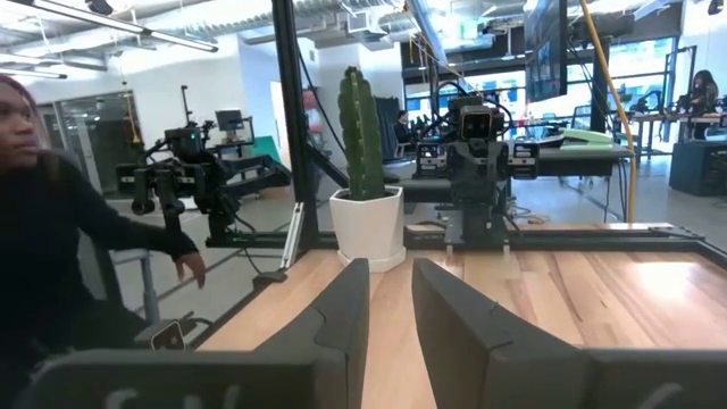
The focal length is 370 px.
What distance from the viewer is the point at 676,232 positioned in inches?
26.36

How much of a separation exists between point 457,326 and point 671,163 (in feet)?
18.586

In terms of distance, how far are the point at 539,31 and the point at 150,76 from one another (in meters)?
5.573

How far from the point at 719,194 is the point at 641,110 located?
156.0cm

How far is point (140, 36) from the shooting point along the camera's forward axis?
5042 mm

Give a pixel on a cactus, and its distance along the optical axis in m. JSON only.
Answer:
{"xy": [362, 135], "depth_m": 0.641}

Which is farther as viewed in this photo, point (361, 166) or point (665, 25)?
point (665, 25)

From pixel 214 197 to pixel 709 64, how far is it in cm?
605.6

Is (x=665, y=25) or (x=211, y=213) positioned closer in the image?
(x=211, y=213)

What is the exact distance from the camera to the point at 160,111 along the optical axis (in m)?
5.275

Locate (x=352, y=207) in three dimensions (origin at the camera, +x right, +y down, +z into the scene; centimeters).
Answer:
(-1.4, 0.2, 63.9)

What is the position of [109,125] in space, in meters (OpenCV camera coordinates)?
(-3.625, -1.167, 5.283)

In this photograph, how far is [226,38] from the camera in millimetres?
5179

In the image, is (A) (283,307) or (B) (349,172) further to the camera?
(B) (349,172)

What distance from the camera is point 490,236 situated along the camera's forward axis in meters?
0.720

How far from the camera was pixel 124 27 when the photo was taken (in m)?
4.771

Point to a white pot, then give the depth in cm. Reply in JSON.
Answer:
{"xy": [369, 227], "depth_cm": 64.7}

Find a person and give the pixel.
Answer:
(47, 250)

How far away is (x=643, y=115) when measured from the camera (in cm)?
491.1

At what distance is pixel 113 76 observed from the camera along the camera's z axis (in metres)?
5.186
